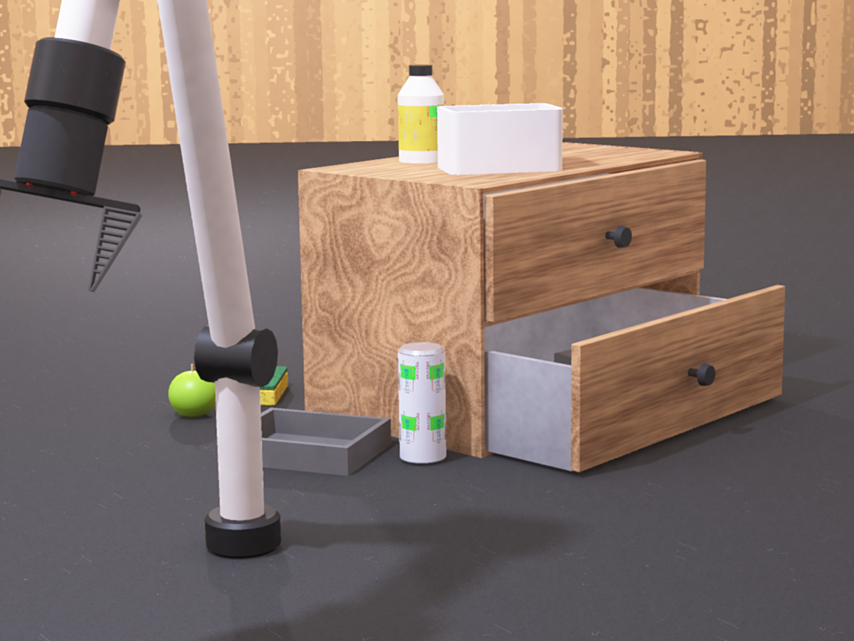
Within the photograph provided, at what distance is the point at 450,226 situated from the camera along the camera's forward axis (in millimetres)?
1864

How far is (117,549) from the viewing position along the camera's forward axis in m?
1.60

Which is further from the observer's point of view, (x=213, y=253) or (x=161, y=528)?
(x=161, y=528)

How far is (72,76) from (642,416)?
2.895 feet

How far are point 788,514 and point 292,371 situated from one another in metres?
0.85

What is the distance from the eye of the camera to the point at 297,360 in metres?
2.38

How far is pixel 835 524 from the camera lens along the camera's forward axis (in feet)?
5.41

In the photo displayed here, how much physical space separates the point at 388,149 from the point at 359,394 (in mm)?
3259

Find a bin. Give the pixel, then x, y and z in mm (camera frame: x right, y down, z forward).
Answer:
(499, 138), at (87, -218, 1958)

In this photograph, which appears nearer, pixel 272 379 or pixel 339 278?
pixel 339 278

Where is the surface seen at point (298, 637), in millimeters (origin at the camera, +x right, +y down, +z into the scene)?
(-109, 269, 1385)

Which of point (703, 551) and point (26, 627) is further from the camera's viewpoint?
point (703, 551)

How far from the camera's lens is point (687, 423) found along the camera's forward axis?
196.0 cm

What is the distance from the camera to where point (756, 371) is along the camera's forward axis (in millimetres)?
2068

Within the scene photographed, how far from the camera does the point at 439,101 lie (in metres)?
2.08

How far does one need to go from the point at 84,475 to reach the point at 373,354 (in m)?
0.37

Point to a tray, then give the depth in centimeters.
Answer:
(321, 431), 197.1 centimeters

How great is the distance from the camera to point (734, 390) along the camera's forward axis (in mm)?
2032

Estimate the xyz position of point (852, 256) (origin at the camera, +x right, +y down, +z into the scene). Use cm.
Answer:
(82.7, -12.5, 317.6)
